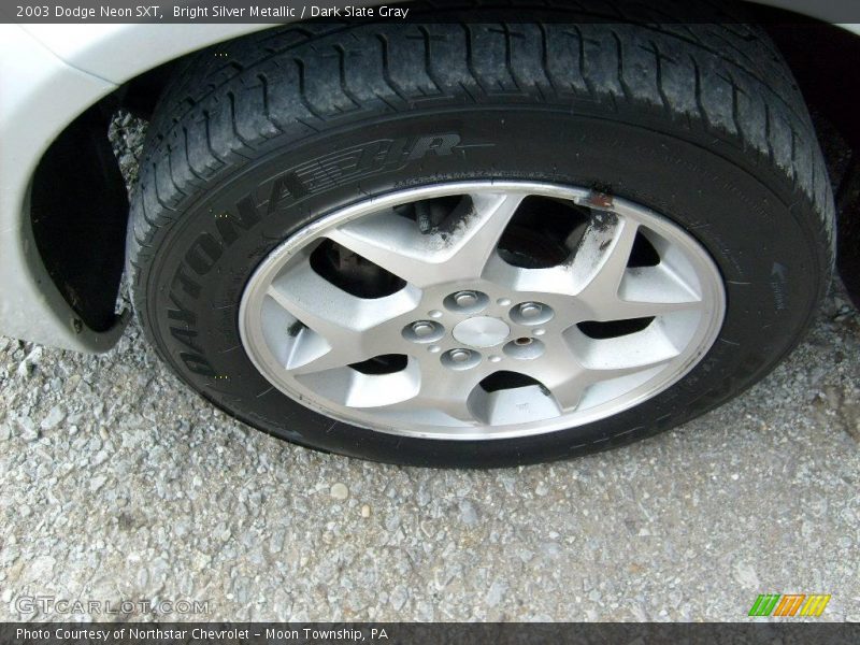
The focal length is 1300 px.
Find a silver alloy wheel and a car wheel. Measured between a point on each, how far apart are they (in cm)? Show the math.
Silver alloy wheel: pixel (484, 311), depth ≈ 113.5 cm
Car wheel: pixel (478, 231), depth ≈ 105.6 cm
Difference in the image plane ≈ 6.4 cm
Depth difference = 113.5 - 105.6 = 7.9 cm
Straight-line distance = sqrt(difference in the image plane^2 + depth difference^2) = sqrt(6.4^2 + 7.9^2) = 10.2 cm
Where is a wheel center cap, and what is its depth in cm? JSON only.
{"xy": [482, 331], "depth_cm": 116.0}
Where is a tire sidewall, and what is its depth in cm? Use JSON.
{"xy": [485, 148], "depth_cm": 99.7}
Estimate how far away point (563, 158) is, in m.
1.004
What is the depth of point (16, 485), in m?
1.337
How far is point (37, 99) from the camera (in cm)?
95.6
